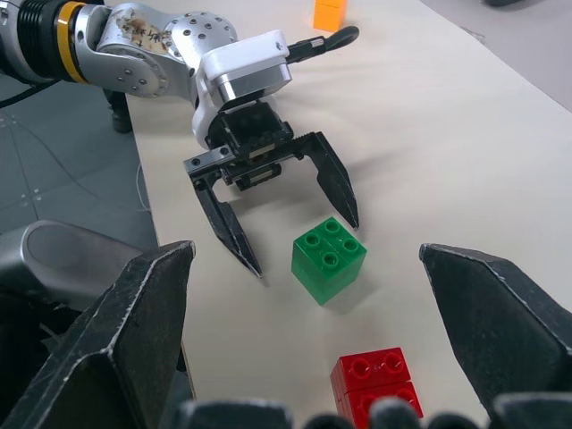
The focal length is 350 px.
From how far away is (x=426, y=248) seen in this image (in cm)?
10.1

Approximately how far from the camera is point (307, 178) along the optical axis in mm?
272

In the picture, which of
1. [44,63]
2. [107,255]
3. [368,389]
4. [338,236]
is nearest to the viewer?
[368,389]

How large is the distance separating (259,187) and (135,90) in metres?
0.13

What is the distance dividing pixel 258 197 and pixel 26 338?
0.870ft

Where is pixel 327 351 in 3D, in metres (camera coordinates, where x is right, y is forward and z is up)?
(0.025, 0.200, -0.078)

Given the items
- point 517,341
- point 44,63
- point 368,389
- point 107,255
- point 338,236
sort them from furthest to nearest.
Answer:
point 107,255
point 44,63
point 338,236
point 368,389
point 517,341

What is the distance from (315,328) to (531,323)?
0.507ft

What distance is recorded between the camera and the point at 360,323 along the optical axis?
0.21 meters

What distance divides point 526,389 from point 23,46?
0.34 metres

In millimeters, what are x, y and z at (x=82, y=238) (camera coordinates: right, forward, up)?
(-230, 403, -27)

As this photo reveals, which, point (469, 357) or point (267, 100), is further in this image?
point (267, 100)

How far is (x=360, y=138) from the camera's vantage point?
299mm

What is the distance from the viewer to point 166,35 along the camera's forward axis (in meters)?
0.25

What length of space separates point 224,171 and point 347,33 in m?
0.13

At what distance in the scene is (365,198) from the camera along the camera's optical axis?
261mm

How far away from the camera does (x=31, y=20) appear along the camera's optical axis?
0.819 feet

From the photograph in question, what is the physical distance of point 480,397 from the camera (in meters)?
0.08

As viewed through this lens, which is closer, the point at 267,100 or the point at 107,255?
the point at 267,100

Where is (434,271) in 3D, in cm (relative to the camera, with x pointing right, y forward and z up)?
(4.2, 9.7, -1.5)

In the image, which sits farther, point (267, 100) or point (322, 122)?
point (322, 122)

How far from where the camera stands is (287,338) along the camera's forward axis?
20.4 cm

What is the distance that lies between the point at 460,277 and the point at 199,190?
176 millimetres
